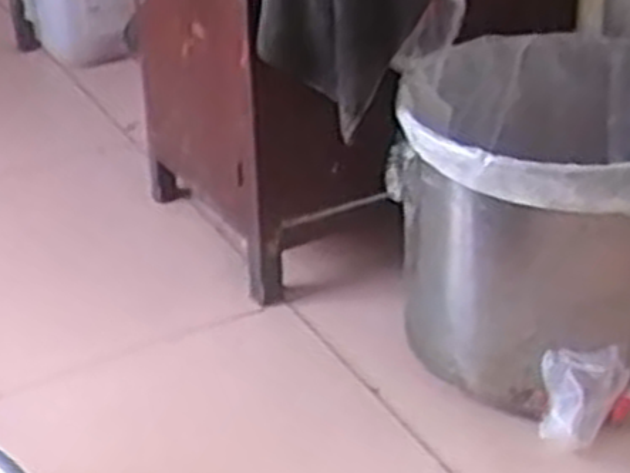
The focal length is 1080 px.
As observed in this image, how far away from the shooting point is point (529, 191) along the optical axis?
115.8cm

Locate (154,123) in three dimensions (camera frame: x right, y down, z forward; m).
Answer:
(-0.259, -0.182, 1.743)

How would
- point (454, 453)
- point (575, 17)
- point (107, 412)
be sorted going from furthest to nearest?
point (575, 17) → point (107, 412) → point (454, 453)

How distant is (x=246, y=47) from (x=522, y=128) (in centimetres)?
39.7

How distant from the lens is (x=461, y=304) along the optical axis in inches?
51.45

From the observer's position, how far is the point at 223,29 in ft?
4.528

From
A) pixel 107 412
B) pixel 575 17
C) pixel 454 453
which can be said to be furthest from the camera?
pixel 575 17

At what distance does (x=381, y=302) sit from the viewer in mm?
1484

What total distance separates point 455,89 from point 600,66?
0.643 ft

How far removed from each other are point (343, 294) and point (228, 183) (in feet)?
0.751

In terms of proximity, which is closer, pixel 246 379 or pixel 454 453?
pixel 454 453

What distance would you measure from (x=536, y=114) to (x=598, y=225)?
0.316 metres

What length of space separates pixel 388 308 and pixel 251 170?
0.266 metres

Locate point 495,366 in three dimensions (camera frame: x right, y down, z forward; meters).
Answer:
(0.220, 0.159, 1.313)

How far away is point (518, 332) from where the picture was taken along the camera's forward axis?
4.159ft

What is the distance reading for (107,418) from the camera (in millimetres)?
1437

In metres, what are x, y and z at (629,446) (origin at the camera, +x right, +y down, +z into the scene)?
(0.377, 0.252, 1.291)

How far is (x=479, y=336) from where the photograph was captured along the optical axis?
1307 millimetres

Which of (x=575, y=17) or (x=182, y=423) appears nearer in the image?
(x=182, y=423)

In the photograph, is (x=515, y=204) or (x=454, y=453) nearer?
(x=515, y=204)

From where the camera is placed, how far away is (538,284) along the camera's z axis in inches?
47.82

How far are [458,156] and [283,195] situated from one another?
0.357 m

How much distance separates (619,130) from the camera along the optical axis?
4.595 ft
